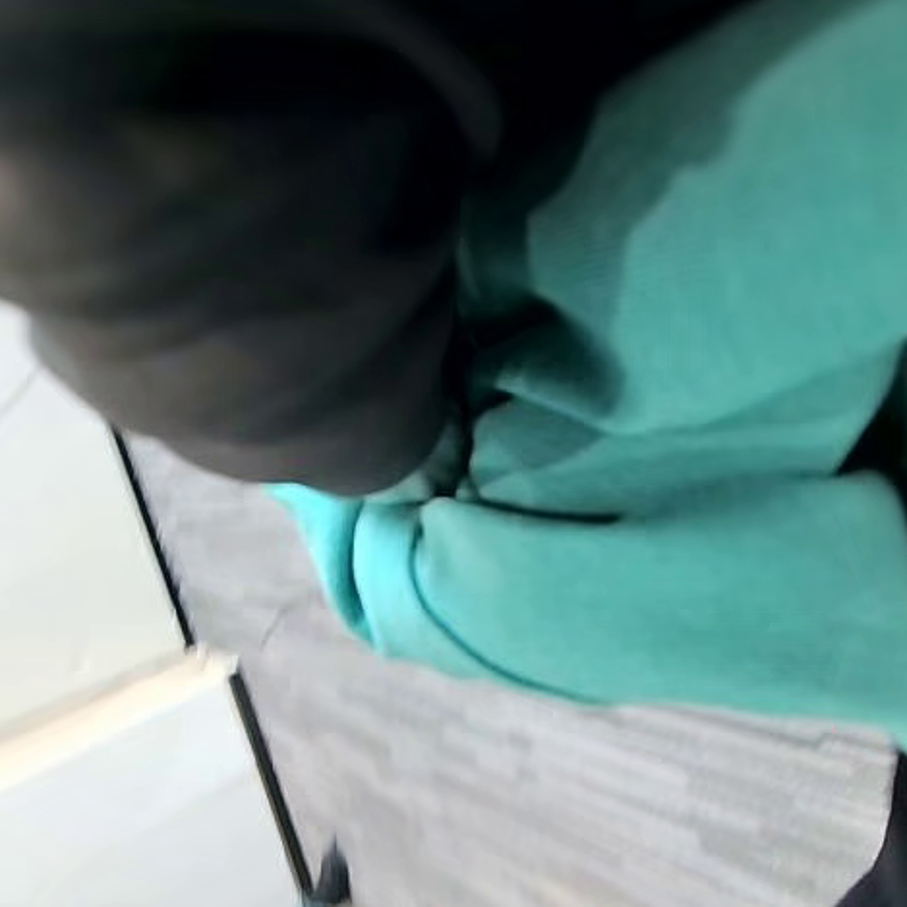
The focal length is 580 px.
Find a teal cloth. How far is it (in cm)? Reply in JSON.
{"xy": [844, 169], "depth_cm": 5.8}
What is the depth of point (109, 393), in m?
0.072
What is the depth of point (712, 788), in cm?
84.4
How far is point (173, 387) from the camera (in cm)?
7.0
